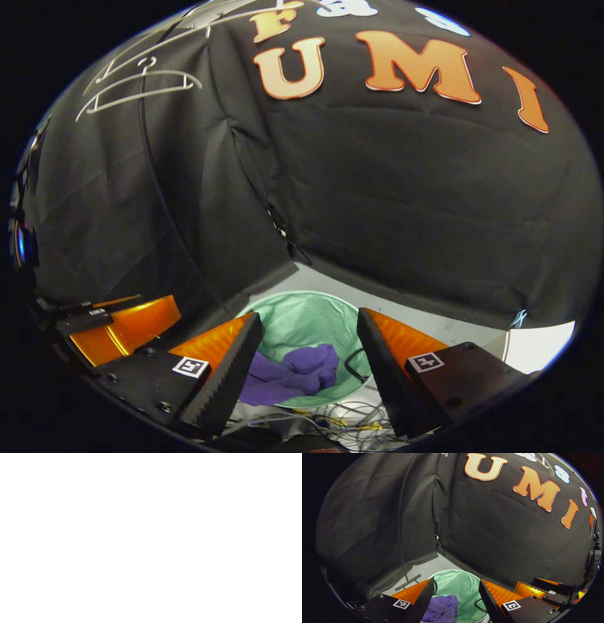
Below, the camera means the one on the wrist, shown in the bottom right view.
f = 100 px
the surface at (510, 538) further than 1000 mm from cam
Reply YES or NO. NO.
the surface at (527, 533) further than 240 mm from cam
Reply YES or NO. YES.
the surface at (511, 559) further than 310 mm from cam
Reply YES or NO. YES.
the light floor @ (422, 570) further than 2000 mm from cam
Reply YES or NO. NO.
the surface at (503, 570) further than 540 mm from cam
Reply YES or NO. YES.
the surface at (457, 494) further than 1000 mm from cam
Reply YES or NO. NO.
